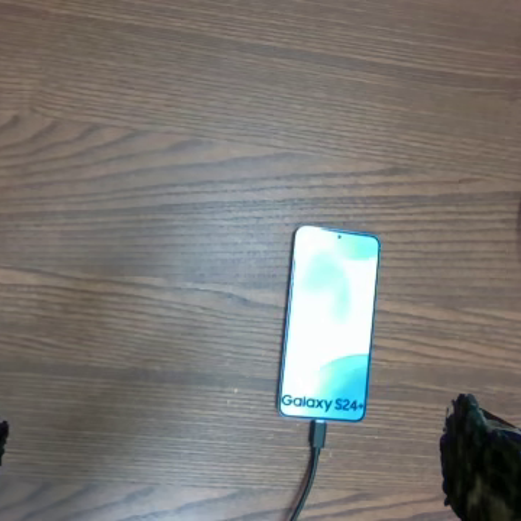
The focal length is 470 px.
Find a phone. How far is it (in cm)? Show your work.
Pixel: (335, 253)
Opposite edges: (320, 418), (339, 231)
Apparent span = √((339 - 320)² + (418 - 231)²) = 188 px
Real span ≈ 15.8 cm
Depth = focal length × real span / apparent span = 470 × 15.8 / 188 = 39.5 cm
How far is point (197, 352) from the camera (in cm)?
38.7
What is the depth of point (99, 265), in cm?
38.0
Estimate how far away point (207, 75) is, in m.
0.403
